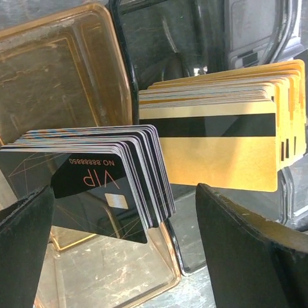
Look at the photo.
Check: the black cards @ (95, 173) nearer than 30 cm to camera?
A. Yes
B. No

A. Yes

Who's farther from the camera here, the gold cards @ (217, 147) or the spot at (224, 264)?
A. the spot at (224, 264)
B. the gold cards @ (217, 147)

B. the gold cards @ (217, 147)

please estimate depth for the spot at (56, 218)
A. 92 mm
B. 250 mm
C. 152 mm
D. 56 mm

C. 152 mm

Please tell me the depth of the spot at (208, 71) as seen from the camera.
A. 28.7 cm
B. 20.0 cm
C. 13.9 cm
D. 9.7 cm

B. 20.0 cm

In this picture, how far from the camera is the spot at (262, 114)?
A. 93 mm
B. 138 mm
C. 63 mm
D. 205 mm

B. 138 mm

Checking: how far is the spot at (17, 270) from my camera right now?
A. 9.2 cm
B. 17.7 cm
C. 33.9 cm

A. 9.2 cm

